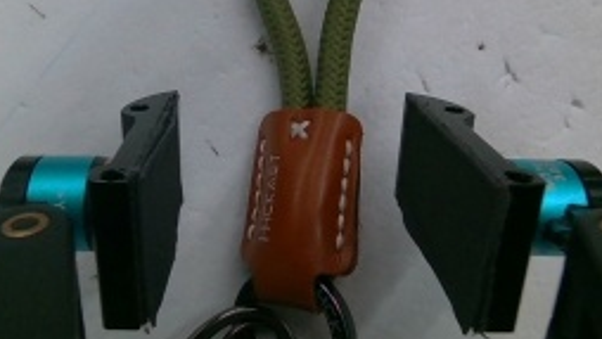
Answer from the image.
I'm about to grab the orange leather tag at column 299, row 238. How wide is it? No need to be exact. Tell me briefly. For the orange leather tag at column 299, row 238, the width is 2 centimeters.
